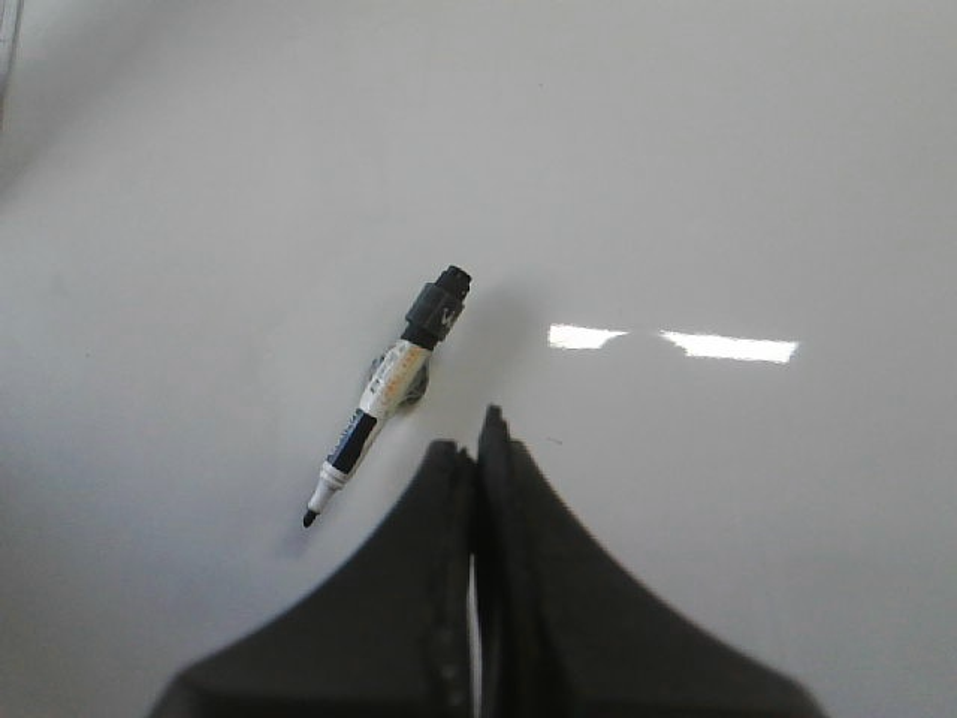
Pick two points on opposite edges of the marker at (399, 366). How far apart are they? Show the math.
True size ≈ 13.7 cm
Endpoints: (304, 520), (461, 269)
Size in the image = √((461 - 304)² + (520 - 269)²) = 296 px
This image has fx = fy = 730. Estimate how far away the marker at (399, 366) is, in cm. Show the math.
Distance from the camera = focal length · true size / size in the image = 730 · 13.7 / 296 = 33.8 cm
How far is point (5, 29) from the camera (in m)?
0.40
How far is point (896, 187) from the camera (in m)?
0.37
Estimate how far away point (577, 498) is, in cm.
35.8
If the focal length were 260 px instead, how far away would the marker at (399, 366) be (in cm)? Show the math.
Distance from the camera = focal length · true size / size in the image = 260 · 13.7 / 296 = 12.0 cm
